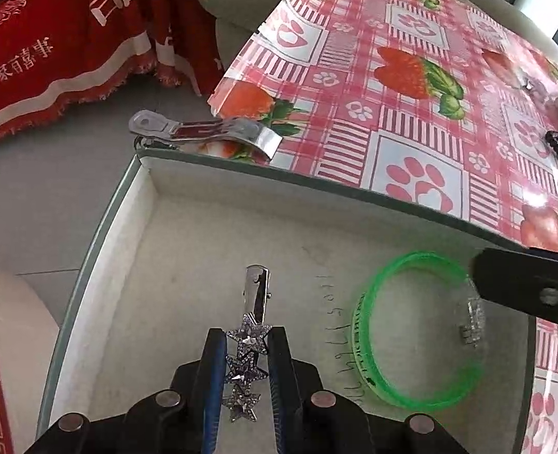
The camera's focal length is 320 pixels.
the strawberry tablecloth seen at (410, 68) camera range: 24.0 cm
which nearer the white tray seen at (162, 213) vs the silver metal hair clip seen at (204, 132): the white tray
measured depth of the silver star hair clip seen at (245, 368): 12.3 cm
